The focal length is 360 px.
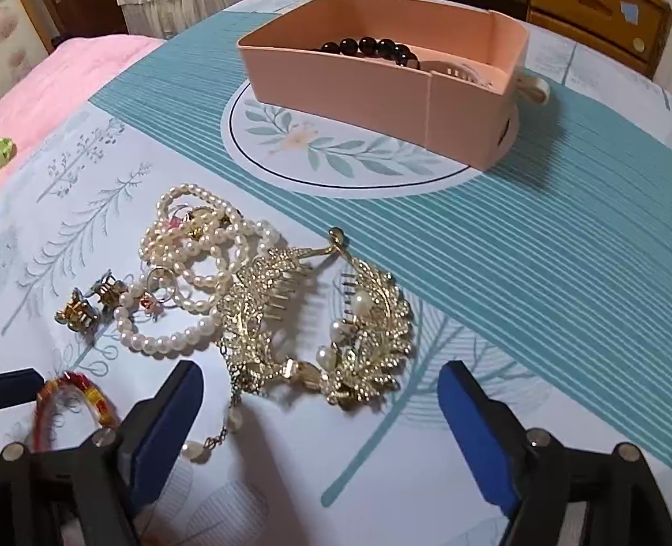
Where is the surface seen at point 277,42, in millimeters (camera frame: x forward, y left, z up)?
(219, 42, 171)

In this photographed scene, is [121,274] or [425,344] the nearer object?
[425,344]

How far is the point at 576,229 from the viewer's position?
14.6 centimetres

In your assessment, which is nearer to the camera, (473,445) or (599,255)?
(473,445)

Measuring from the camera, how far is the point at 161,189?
0.19 m

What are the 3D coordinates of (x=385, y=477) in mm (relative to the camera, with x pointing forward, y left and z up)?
(107, -18, -70)

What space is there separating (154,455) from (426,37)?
30.9cm

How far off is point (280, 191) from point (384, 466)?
0.14m

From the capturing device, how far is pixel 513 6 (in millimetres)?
615

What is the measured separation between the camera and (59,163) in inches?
9.52

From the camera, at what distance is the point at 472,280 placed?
0.14 m

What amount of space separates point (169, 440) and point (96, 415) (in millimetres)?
82

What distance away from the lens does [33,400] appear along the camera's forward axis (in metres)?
0.12

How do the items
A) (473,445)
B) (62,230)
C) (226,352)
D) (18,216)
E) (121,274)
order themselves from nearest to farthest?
(473,445), (226,352), (121,274), (62,230), (18,216)

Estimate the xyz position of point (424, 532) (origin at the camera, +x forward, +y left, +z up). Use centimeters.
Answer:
(9.4, -3.1, -8.9)

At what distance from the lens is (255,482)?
10.9 cm

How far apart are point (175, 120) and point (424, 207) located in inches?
7.85

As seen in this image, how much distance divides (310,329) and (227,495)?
0.241ft

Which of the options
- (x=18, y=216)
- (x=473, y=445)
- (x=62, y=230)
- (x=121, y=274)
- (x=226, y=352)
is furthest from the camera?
(x=18, y=216)

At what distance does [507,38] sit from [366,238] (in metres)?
0.19

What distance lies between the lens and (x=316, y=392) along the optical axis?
12.5 cm

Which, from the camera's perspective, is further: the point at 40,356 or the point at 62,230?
the point at 62,230

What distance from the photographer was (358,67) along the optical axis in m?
0.16
